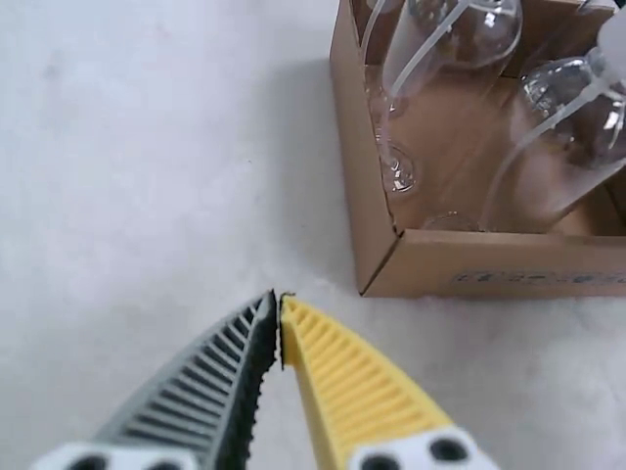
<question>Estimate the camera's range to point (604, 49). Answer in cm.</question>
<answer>11.7 centimetres</answer>
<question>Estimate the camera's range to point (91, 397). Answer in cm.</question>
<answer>15.4 centimetres</answer>
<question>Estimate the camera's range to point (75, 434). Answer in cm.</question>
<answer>14.7 centimetres</answer>
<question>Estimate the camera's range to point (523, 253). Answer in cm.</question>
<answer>16.1 centimetres</answer>
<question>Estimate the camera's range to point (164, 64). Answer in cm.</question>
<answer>25.5 centimetres</answer>
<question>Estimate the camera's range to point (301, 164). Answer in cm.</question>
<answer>22.8 centimetres</answer>
